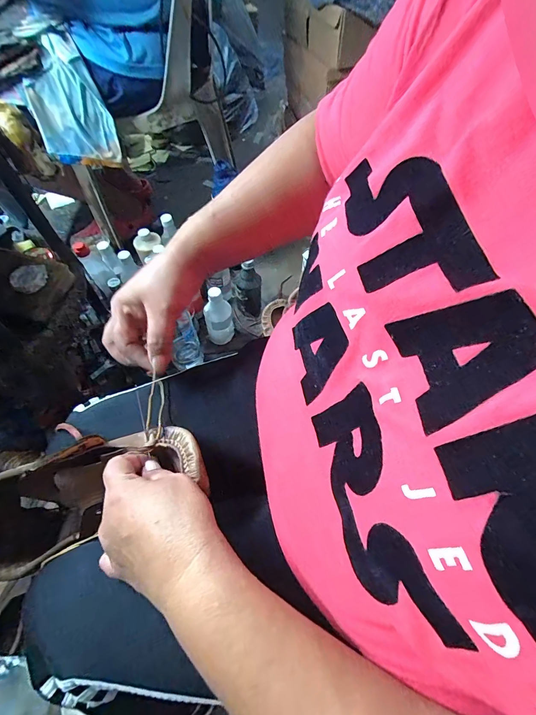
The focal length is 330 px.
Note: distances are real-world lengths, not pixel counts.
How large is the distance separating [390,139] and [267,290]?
0.799m

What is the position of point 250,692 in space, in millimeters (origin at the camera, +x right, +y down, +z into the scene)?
(-9, 162, 161)

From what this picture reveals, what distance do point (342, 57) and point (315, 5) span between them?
120mm

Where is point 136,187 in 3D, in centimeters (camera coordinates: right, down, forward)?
(-45.3, -58.4, 115.0)

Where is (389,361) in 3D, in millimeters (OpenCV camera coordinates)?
(59, 2, 161)

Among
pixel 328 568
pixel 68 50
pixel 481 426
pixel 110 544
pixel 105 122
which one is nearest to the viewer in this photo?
pixel 481 426

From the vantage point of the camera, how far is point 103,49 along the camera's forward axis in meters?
0.645

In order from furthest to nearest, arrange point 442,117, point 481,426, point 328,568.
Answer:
point 328,568, point 442,117, point 481,426

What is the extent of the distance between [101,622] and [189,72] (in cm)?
100.4

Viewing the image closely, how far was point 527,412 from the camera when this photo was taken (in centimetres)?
11.3

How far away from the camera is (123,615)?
0.898 ft

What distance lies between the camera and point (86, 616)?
0.274 meters

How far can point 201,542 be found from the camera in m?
0.206

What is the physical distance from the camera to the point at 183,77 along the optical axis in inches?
29.62

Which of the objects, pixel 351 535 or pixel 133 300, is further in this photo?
pixel 133 300

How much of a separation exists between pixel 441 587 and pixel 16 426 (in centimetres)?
86.1

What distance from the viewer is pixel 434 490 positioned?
0.125 m

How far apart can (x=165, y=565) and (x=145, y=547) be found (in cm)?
1.8

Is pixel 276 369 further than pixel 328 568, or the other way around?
pixel 276 369

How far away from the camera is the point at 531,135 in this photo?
0.435 feet

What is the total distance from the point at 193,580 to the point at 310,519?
0.247 feet

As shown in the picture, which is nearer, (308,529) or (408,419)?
(408,419)

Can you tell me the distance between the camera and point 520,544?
0.338ft
